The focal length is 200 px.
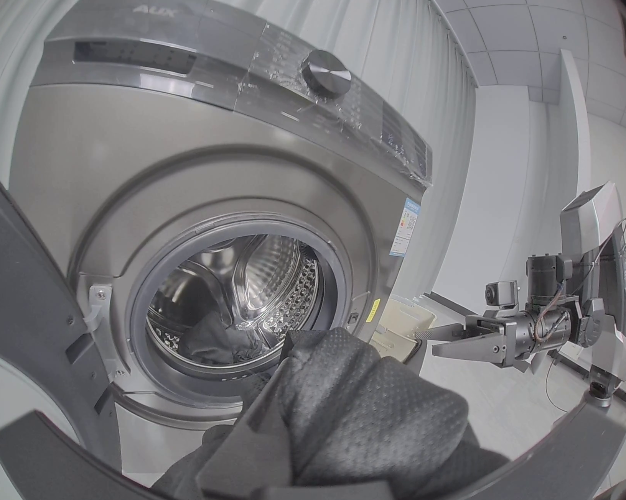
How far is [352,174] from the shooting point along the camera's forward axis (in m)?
0.247

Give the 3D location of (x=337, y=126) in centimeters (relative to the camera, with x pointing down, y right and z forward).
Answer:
(-14.3, 2.9, 20.9)

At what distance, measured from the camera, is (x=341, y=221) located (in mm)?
277

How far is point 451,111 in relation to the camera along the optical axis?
140.6 centimetres

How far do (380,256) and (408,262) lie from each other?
56.07 inches

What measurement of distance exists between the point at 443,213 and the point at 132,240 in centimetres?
220.3

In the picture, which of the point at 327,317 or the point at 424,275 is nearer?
the point at 327,317

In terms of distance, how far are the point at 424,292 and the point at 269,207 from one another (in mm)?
2421

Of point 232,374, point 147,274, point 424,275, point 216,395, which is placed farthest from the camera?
point 424,275

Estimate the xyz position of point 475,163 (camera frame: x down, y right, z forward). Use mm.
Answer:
(-1028, 1927, 1865)

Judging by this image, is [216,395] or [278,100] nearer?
[278,100]

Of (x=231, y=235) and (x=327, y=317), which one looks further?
(x=327, y=317)

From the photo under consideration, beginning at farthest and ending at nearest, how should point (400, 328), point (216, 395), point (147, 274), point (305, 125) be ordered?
point (400, 328)
point (216, 395)
point (305, 125)
point (147, 274)

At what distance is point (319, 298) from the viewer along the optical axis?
38.3 cm

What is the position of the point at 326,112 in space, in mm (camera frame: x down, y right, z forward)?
(-149, 16, 192)

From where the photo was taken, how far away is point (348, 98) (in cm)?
20.4

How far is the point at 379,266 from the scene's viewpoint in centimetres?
35.3

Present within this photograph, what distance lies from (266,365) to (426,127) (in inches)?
66.92

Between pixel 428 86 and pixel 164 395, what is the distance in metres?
2.017

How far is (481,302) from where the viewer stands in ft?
5.908

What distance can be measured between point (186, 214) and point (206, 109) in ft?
0.322

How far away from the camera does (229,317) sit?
1.782 ft

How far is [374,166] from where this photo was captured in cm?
26.4
